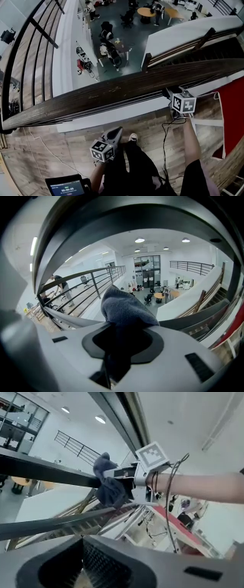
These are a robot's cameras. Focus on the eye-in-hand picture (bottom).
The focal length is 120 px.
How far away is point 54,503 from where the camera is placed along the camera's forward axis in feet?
8.236

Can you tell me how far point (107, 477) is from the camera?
34.4 cm

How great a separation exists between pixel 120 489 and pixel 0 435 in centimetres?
918.3

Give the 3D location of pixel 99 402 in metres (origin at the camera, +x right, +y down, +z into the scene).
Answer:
(-0.036, -0.182, 0.204)

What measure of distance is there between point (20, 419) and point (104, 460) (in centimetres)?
916.1

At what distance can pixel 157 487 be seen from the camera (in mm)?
331

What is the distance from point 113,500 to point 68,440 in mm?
8608

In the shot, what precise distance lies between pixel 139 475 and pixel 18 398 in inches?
363.52

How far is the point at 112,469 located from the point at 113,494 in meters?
0.082

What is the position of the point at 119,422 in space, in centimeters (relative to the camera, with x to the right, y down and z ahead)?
(0.2, -16.6, 26.6)

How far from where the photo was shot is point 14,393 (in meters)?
3.569

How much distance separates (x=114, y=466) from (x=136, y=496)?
0.410 feet

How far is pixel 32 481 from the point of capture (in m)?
4.617

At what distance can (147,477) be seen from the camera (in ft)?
1.035

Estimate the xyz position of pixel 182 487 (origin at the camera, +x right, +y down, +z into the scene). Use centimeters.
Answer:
(16.3, -0.4, 31.8)

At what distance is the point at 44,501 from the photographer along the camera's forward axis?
7.233ft

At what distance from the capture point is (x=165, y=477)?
1.062 feet

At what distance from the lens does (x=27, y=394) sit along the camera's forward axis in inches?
158.29
